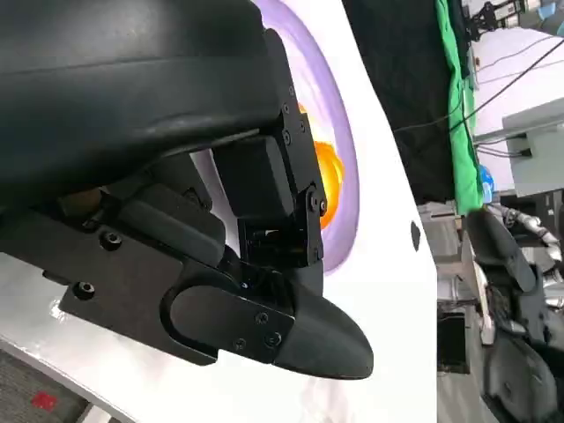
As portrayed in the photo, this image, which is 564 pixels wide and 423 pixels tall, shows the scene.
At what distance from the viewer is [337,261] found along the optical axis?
0.291m

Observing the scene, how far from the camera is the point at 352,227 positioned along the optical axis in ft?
1.060
